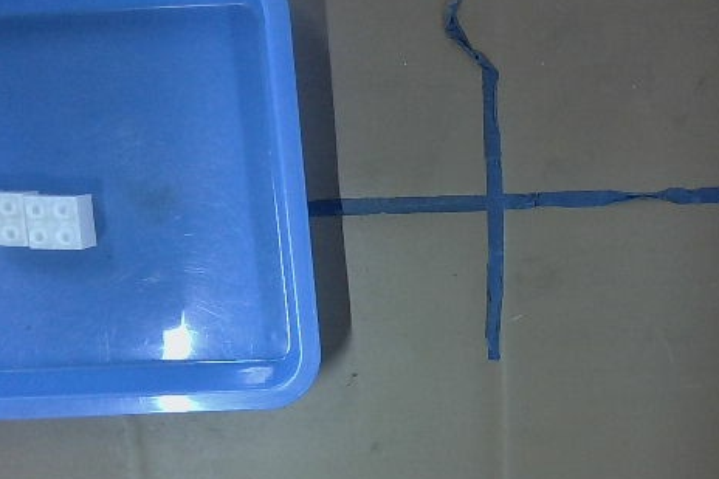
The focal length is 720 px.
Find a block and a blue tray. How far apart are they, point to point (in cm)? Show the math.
Block: pixel (59, 220), depth: about 42.9 cm
Blue tray: pixel (127, 78), depth: about 42.8 cm
Difference across the image: about 9.4 cm
Depth difference = 42.9 - 42.8 = 0.1 cm
Total distance = sqrt(difference across the image^2 + depth difference^2) = sqrt(9.4^2 + 0.1^2) = 9.4 cm
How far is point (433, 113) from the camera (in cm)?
43.1
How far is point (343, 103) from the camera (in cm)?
43.0
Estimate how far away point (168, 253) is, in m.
0.454
